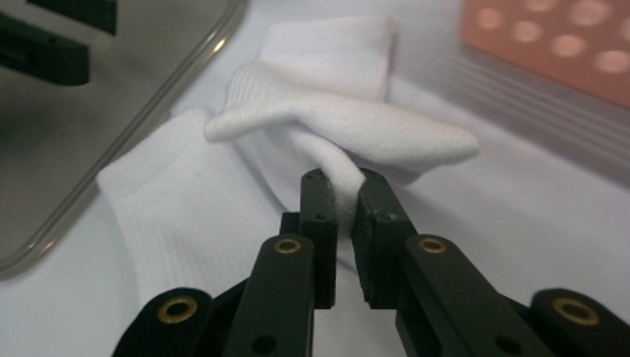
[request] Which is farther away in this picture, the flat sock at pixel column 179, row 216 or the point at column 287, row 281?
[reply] The flat sock at pixel column 179, row 216 is more distant.
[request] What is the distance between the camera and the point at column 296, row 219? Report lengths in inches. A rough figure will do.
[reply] It's roughly 3 inches from the lens.
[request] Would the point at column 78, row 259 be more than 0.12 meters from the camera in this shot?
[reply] yes
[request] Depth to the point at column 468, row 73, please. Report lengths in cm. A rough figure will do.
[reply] I'd estimate 15 centimeters.
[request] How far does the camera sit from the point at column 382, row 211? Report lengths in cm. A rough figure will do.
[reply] I'd say 8 centimeters.
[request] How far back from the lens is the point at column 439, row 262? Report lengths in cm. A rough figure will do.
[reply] About 7 centimeters.
